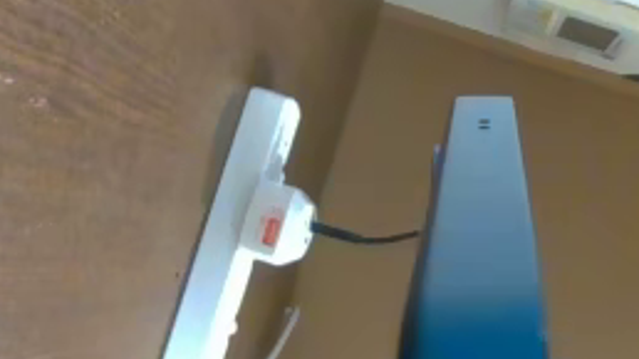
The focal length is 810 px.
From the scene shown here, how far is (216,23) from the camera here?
1.473 feet

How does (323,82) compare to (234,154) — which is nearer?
(234,154)

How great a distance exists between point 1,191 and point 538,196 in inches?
26.29

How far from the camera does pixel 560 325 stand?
0.852m

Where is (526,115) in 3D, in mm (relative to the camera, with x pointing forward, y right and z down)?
(881, 230, -73)

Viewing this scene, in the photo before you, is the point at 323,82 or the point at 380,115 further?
the point at 380,115

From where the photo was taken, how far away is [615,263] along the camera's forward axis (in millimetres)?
850

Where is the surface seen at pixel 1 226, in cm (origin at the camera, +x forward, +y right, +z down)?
(30.5, -10.6, 1.7)

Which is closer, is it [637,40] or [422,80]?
[637,40]

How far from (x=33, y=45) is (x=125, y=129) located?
8.9 centimetres

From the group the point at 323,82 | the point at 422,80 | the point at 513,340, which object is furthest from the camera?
the point at 422,80

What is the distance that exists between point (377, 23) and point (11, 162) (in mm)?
657

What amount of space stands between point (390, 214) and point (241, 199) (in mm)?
390

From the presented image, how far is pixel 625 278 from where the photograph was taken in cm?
84.7

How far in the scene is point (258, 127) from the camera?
53.1cm

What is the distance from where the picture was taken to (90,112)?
34.3cm

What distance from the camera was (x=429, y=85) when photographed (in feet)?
2.953

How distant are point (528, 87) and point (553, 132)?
2.24 inches

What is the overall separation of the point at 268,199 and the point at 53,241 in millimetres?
188

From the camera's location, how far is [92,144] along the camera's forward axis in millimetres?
352

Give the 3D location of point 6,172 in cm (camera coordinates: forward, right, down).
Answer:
(29.9, -10.2, -0.1)

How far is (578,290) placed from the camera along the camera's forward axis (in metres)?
0.853

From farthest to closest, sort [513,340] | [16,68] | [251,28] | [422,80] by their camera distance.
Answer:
[422,80] → [251,28] → [16,68] → [513,340]
